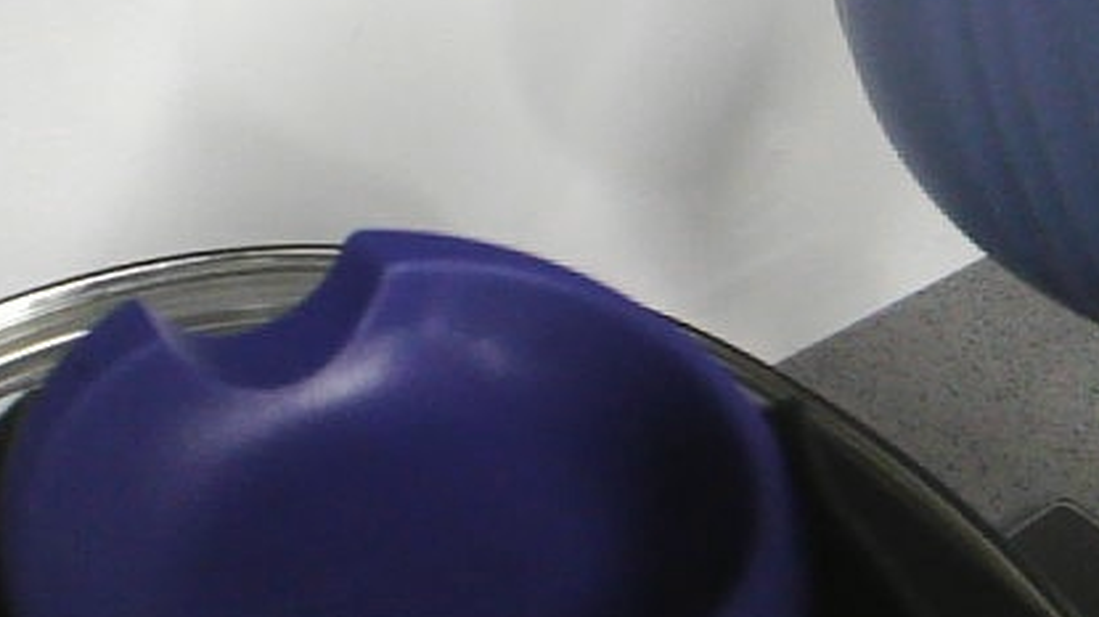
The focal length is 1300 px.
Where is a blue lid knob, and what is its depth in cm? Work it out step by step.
Pixel: (430, 538)
Edges: (1, 519), (793, 519)
Size in the image = 793 - 1 = 792 px
Actual size ~ 5.2 cm
Depth = focal length * actual size / size in the image = 1300 * 5.2 / 792 = 8.5 cm
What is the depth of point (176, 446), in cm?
9.4
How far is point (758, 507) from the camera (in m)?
0.09
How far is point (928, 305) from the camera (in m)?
0.53
